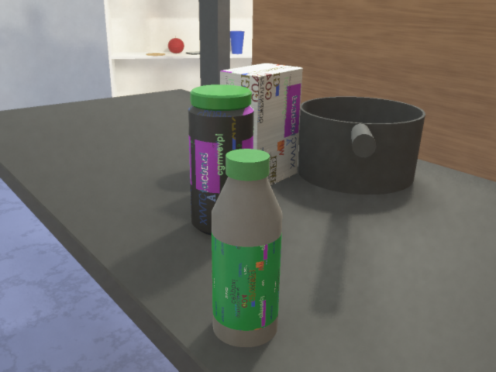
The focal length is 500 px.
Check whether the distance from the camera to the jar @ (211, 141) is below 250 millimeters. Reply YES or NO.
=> NO.
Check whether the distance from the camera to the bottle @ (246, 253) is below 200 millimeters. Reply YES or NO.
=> NO.
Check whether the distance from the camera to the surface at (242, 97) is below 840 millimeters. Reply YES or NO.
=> YES.
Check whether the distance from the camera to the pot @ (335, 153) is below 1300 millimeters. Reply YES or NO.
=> YES.
